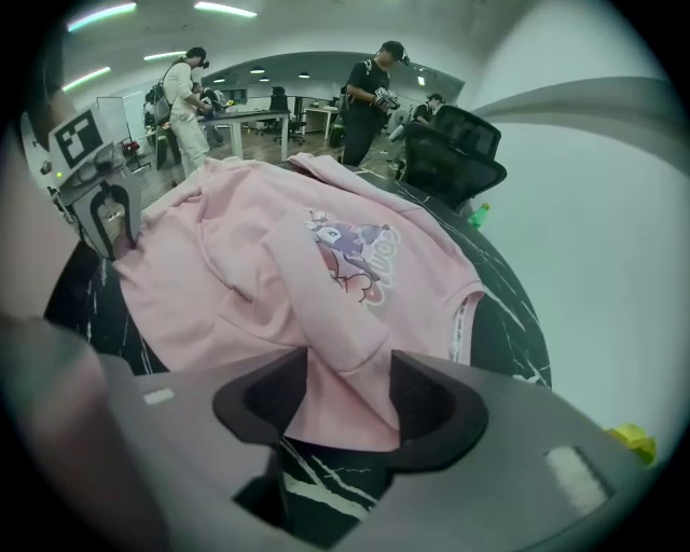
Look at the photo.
### What is the distance between point (x=283, y=315) and point (x=445, y=249), measured point to point (mm)? No need to be exact.
232mm

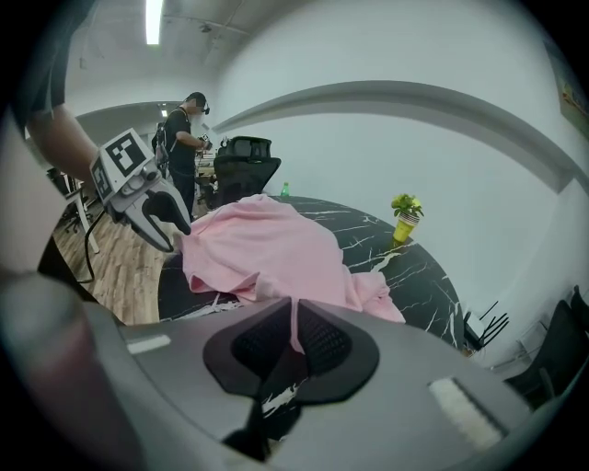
### What is the distance between point (x=186, y=315) and point (x=399, y=284), measured point to point (mm)? No need to be exact.
398mm

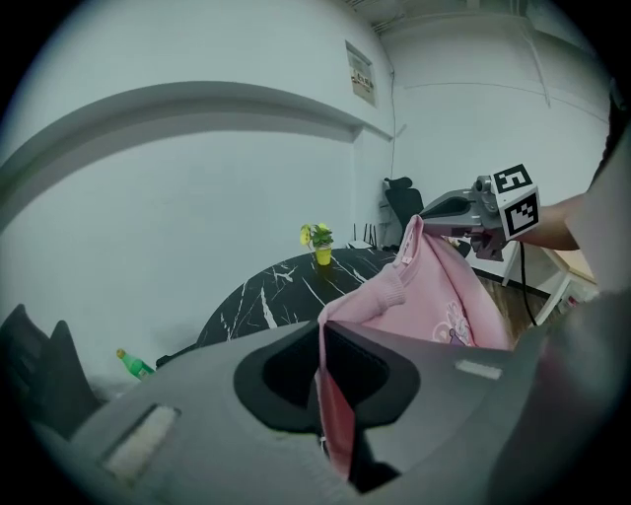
### What is the distance between point (x=263, y=286) and point (x=270, y=169), measured point to point (mm)? No need to be exact.
612mm

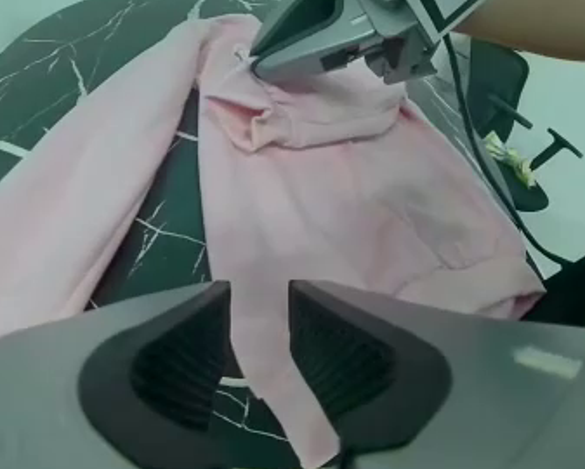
### What is the distance between point (x=420, y=230) and point (x=280, y=310), measured point to point (mm)? No need to be exact.
165mm

